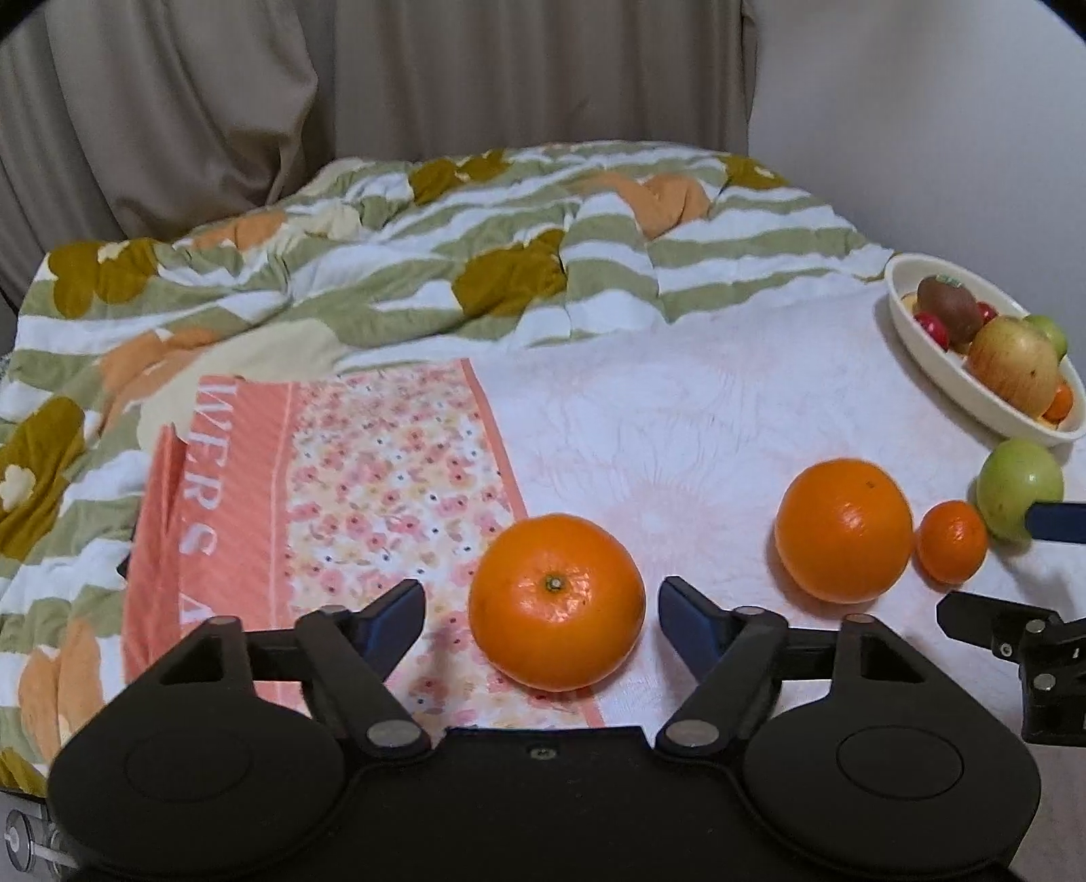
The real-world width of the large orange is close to 6 centimeters.
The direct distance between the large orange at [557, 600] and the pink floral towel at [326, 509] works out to 13 centimeters.
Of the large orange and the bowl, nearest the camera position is the large orange.
